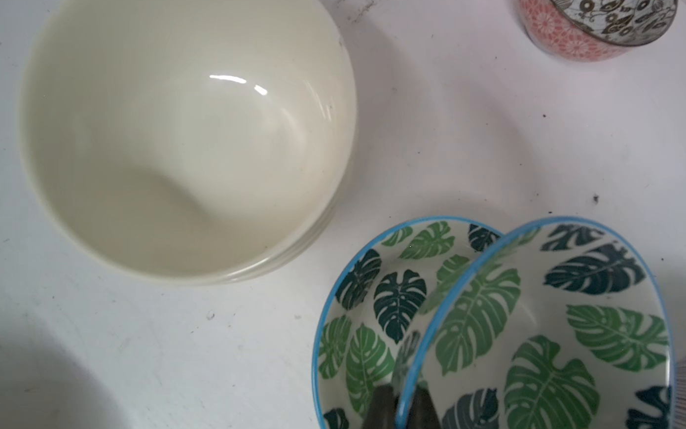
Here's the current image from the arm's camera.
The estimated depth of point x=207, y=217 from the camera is 7.1 inches.
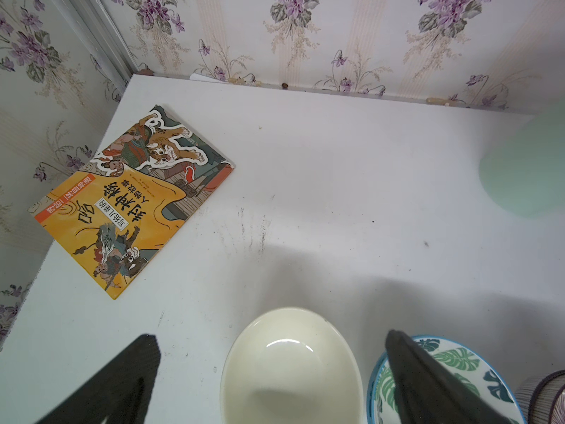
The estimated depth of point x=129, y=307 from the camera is 11.5 inches.
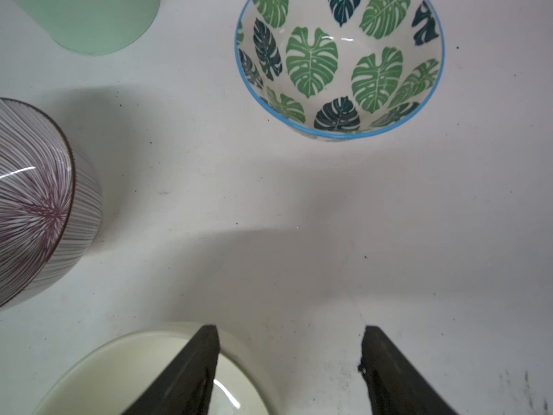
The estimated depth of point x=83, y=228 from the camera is 5.1 inches.
